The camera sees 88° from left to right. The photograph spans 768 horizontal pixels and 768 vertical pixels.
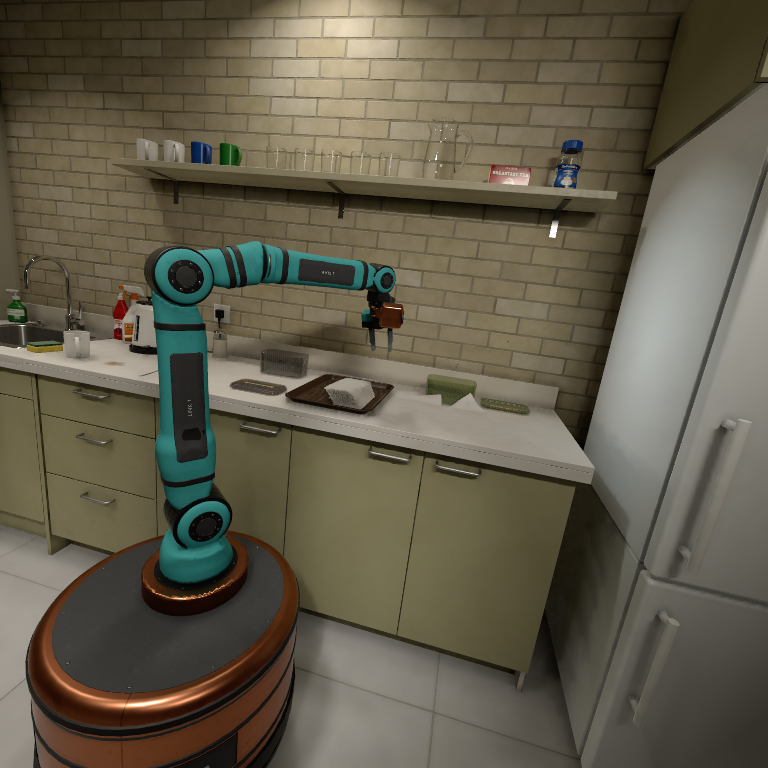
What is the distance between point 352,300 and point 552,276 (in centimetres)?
81.8

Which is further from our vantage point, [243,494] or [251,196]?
[251,196]

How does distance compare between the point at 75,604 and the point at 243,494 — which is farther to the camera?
the point at 243,494

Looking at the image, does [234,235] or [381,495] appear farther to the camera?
[234,235]

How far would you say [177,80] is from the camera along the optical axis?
5.570 feet

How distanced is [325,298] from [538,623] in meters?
1.45

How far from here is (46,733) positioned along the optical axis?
777mm

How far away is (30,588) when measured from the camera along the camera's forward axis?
149.5cm

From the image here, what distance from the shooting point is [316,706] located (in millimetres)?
1205

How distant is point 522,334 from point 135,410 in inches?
58.95

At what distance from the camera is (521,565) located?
121.1cm

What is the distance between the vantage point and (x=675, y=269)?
103.7 cm

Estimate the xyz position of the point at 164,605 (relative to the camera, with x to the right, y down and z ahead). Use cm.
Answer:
(-52.2, 52.7, 93.7)

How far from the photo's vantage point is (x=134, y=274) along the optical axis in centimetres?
194.1

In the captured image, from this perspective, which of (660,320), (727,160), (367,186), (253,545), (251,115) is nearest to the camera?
(727,160)

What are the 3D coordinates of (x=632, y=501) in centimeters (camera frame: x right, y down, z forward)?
(66.6, 31.5, 105.6)

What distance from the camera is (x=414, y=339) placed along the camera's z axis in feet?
5.58

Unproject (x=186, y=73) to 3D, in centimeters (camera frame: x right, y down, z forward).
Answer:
(-84.4, -132.7, 168.3)

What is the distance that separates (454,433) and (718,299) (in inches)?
27.24

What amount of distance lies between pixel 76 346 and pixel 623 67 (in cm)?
218.0

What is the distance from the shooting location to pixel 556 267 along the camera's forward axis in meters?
1.52

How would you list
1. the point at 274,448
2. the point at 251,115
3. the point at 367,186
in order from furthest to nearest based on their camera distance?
the point at 251,115
the point at 367,186
the point at 274,448

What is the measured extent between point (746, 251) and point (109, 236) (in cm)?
240.4
